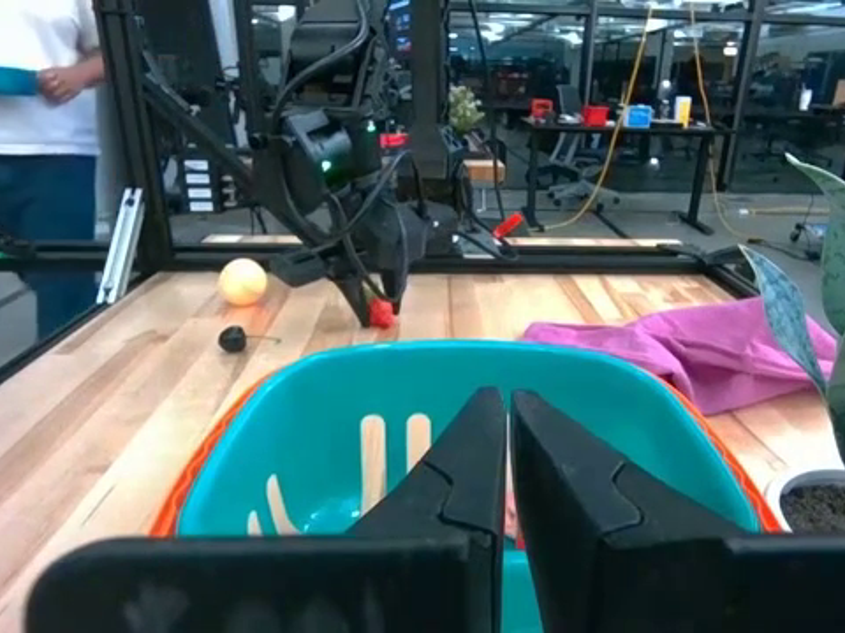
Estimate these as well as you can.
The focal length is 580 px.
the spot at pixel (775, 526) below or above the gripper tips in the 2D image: Below.
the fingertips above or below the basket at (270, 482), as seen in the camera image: Above.
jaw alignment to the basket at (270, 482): Left: 4.3 in, then down: 5.0 in.
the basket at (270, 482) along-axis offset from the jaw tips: 5.8 in.
